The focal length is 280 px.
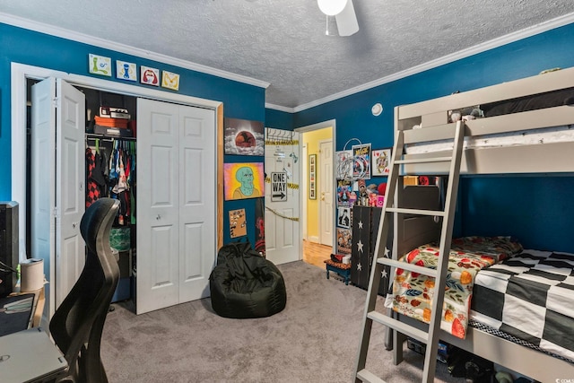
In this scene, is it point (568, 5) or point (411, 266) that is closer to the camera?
point (411, 266)

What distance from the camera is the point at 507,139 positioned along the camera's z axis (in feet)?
4.87

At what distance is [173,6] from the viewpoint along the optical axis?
2.02 meters

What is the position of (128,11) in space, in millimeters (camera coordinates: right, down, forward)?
(-1175, -1338, 2084)

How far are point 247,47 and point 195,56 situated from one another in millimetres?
583

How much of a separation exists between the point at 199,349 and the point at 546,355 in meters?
2.09

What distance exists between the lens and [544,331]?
4.43 feet

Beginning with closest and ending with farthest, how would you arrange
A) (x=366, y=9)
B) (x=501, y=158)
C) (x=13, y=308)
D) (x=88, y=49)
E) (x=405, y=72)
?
(x=13, y=308) → (x=501, y=158) → (x=366, y=9) → (x=88, y=49) → (x=405, y=72)

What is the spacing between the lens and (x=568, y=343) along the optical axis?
1.28 metres

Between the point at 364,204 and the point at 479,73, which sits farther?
the point at 364,204

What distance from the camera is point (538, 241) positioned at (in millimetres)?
2400

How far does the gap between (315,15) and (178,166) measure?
188 centimetres

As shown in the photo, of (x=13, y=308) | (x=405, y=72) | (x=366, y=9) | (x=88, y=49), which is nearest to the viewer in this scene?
(x=13, y=308)

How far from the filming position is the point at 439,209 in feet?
8.24

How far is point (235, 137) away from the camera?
3363 mm

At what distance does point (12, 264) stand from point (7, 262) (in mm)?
22

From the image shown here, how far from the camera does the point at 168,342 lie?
2211mm

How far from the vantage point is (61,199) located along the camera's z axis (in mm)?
2092

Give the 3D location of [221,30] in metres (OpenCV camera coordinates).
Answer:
(-0.55, -1.35, 2.35)

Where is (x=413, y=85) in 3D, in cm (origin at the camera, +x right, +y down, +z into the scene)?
(145, -121, 322)

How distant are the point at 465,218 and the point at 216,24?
116 inches

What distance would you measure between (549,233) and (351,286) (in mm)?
1919

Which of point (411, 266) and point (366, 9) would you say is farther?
point (366, 9)
